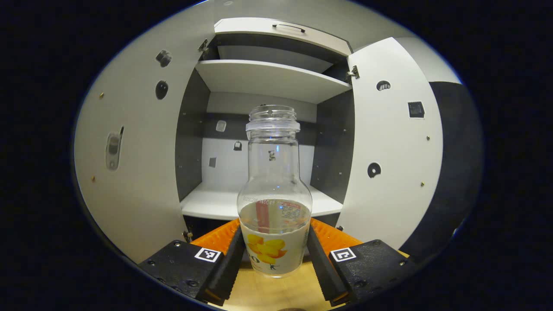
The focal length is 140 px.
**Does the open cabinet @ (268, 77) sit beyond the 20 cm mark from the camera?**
yes

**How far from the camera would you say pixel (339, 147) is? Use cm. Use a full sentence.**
The scene depth at pixel (339, 147) is 42.7 cm.

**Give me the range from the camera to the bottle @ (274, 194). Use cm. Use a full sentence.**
The camera sees the bottle @ (274, 194) at a depth of 9.2 cm.

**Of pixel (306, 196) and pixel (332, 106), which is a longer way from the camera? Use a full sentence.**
Between pixel (306, 196) and pixel (332, 106), the greater distance from the camera belongs to pixel (332, 106).

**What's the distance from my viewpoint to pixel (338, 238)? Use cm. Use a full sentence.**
The range from the camera to pixel (338, 238) is 8.6 cm.

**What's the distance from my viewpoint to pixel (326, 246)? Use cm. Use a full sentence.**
Relative to the camera, pixel (326, 246) sits at a depth of 7.8 cm.

